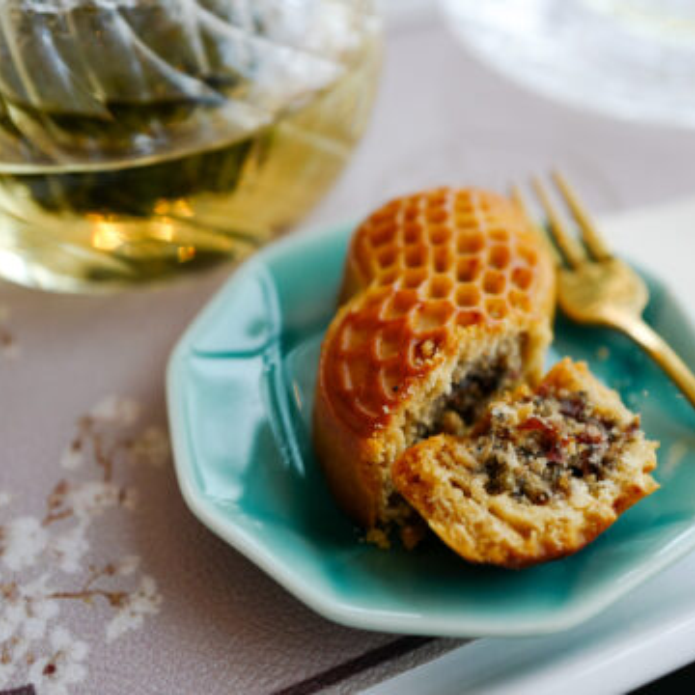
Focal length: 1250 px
the teal ceramic plate observed depth - 210 mm
breadth of the halved mooncake at (423, 338) - 38 mm
